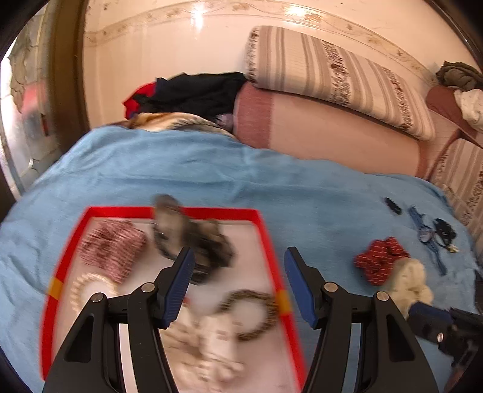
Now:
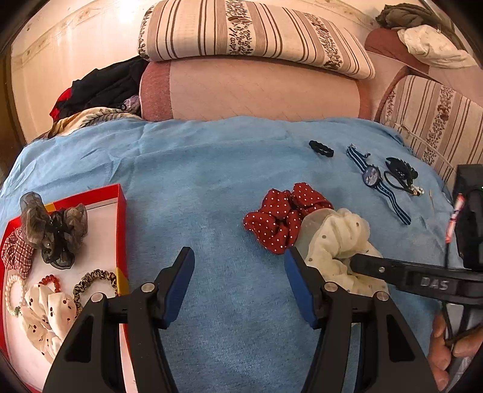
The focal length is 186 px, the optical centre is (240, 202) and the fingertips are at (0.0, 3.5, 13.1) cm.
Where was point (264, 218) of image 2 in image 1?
[371, 260]
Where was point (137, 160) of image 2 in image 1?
[259, 188]
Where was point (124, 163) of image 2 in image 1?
[248, 187]
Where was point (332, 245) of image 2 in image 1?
[408, 282]
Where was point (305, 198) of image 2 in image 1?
[394, 248]
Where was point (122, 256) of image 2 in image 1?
[280, 279]
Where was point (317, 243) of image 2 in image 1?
[400, 280]
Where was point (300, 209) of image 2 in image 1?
[391, 256]
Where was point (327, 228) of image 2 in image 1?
[406, 270]
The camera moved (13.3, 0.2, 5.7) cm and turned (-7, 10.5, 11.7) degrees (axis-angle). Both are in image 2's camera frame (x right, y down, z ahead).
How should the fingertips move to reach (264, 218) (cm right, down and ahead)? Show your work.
In image 1: (371, 260)
Lens distortion: too large to triangulate
Estimated depth: about 18.6 cm
Right of the camera = (x - centre x) * depth / focal length = (264 - 240) * 18.6 / 186 = 2.4 cm
Down from the camera = (y - centre y) * depth / focal length = (218 - 202) * 18.6 / 186 = 1.6 cm
From the fingertips = (right, down, depth) - fingertips = (2.4, 1.6, 18.6) - (0.0, 3.5, 13.1) = (2.4, -1.9, 5.5) cm
If I closed now, would that point be between the fingertips? no
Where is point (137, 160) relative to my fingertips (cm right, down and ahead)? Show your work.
In image 1: (259, 188)
Lens distortion: too large to triangulate
Estimated depth: about 26.0 cm
Right of the camera: about -16.5 cm
Down from the camera: about -6.6 cm
From the fingertips = (right, down, depth) - fingertips = (-16.5, -6.6, 26.0) - (0.0, 3.5, 13.1) = (-16.5, -10.1, 12.9) cm
If I closed now, would that point be between the fingertips? no
